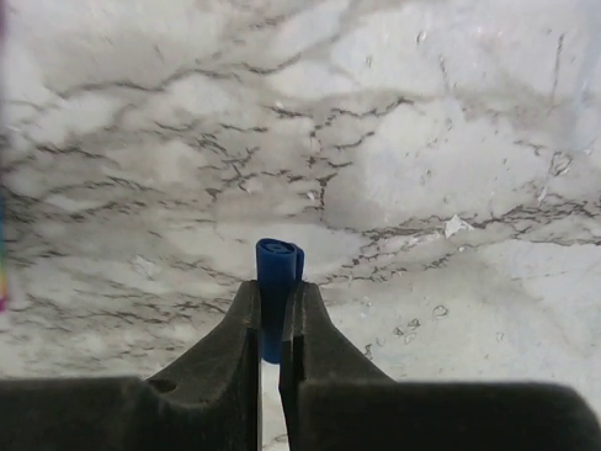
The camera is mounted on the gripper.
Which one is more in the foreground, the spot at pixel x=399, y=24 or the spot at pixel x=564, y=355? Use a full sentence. Looking at the spot at pixel x=399, y=24 and the spot at pixel x=564, y=355, the camera sits closer to the spot at pixel x=399, y=24.
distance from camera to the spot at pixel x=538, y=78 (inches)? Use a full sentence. The z-distance from the camera to the spot at pixel x=538, y=78 is 7 inches.
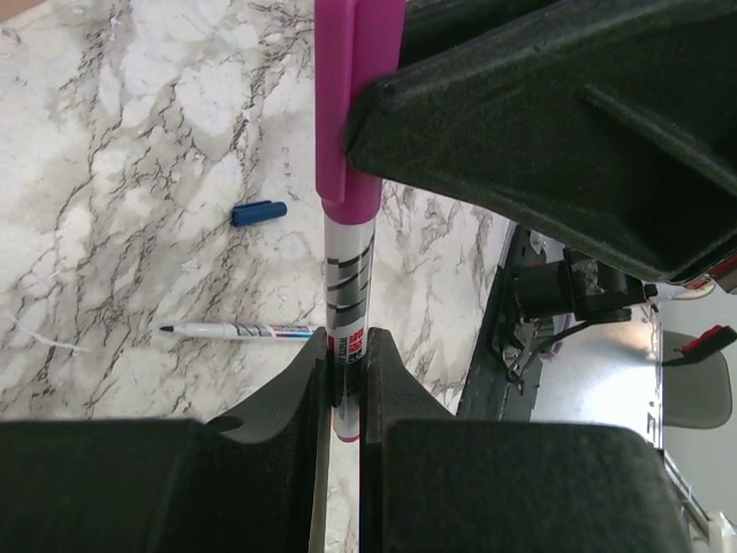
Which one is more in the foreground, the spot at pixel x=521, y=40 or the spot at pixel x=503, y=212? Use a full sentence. Looking at the spot at pixel x=521, y=40 and the spot at pixel x=503, y=212, the camera sits closer to the spot at pixel x=521, y=40.
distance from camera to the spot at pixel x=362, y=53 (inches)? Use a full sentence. The z-distance from the camera to the spot at pixel x=362, y=53 is 2 inches.
